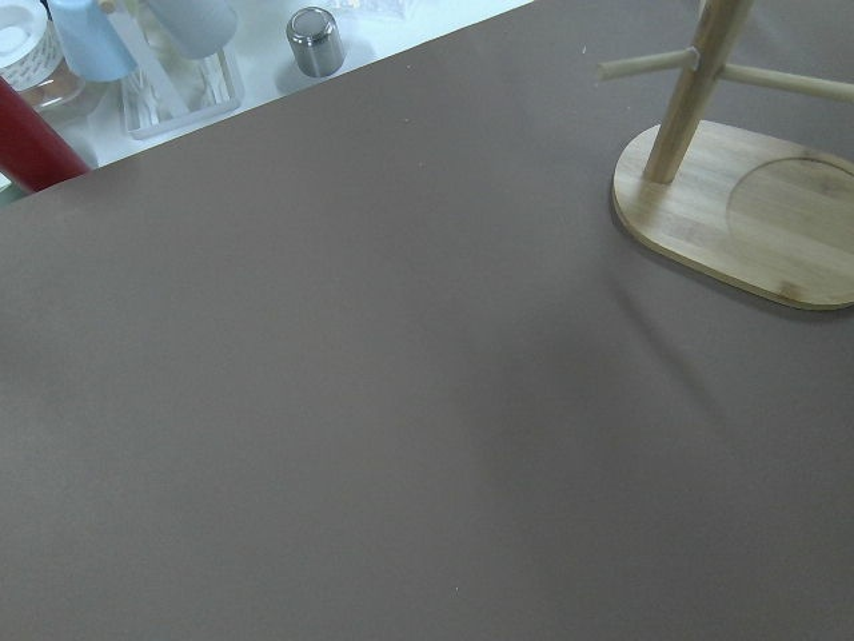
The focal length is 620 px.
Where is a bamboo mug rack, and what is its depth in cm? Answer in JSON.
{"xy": [751, 207], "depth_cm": 48.1}
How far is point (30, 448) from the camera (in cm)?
46.9
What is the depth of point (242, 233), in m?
0.526
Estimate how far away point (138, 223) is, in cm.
54.1
